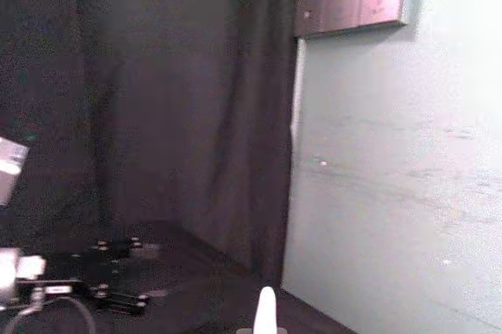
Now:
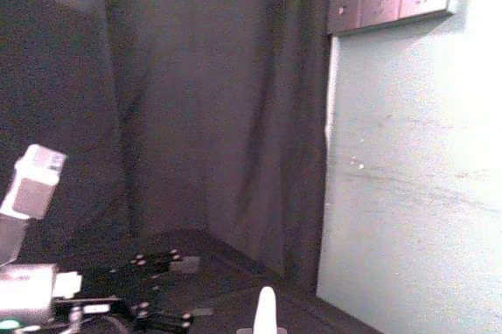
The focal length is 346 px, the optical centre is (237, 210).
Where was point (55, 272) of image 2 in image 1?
[20, 255]
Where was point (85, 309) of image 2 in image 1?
[47, 290]
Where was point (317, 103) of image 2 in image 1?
[283, 102]
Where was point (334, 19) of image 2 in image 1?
[301, 22]
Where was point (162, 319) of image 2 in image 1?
[119, 299]
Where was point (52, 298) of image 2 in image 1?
[16, 279]
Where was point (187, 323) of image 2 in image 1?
[143, 304]
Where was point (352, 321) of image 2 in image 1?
[304, 306]
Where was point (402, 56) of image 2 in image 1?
[361, 61]
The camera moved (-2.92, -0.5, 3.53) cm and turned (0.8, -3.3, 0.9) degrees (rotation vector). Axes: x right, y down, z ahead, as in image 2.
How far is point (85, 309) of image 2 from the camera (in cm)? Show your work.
Match in image 1: (47, 290)
Lens distortion: small
Without the rotation = (47, 290) rotated by (-0.8, 3.3, -0.9) degrees = (73, 295)
Disparity in y = 295 − 309 = -14 px
Pixels from centre = 295 − 210 = 85 px
Depth = (focal length × move down − pixels from centre × move ahead) ÷ disparity = (346 × (-0.5) − 85 × 3.53) ÷ (-14) = (-173 − 300.05) ÷ (-14) = -473.05 ÷ (-14) = 33.8 cm
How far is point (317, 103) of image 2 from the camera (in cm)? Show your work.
Match in image 1: (283, 102)
Lens distortion: small
Without the rotation = (283, 102) rotated by (-0.8, 3.3, -0.9) degrees = (302, 105)
Disparity in x = 302 − 317 = -15 px
Pixels from centre = 302 − 237 = 65 px
Depth = (focal length × move right − pixels from centre × move ahead) ÷ disparity = (346 × (-2.92) − 65 × 3.53) ÷ (-15) = (-1010.32 − 229.45) ÷ (-15) = -1239.77 ÷ (-15) = 82.7 cm
